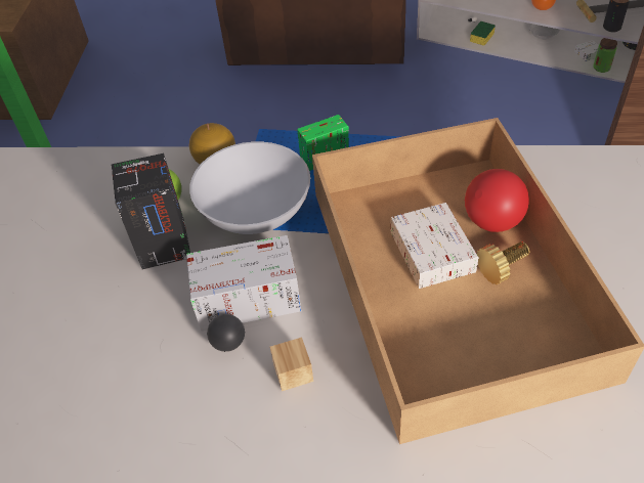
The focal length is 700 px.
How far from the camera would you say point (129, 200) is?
2.663 ft

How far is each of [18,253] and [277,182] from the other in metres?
0.352

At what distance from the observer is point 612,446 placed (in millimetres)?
709

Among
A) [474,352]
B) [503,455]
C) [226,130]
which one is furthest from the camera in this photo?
[226,130]

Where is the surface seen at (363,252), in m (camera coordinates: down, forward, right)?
(0.014, 0.894, 0.054)

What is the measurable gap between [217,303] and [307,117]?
1.616 meters

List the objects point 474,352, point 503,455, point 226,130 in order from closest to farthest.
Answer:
point 503,455 → point 474,352 → point 226,130

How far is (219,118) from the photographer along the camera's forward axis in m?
2.361

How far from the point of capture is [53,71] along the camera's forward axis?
241.5cm

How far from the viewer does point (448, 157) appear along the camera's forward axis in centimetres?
97.0

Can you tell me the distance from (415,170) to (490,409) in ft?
1.240

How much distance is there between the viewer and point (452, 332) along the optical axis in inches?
31.79

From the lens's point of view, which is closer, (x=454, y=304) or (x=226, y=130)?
(x=454, y=304)

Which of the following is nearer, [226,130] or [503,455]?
[503,455]

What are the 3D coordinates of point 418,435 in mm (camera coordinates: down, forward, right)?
(201, 720, 100)

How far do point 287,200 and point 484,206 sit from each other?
269mm

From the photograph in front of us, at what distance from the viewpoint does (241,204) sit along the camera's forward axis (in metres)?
0.962

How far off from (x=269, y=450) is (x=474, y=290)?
0.310 metres

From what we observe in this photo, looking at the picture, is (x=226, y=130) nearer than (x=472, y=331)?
No

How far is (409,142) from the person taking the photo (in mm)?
932

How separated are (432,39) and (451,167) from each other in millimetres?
1741

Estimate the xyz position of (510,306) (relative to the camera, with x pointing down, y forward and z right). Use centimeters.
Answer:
(7.8, 82.6, 22.5)

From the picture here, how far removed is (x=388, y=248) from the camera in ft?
2.941
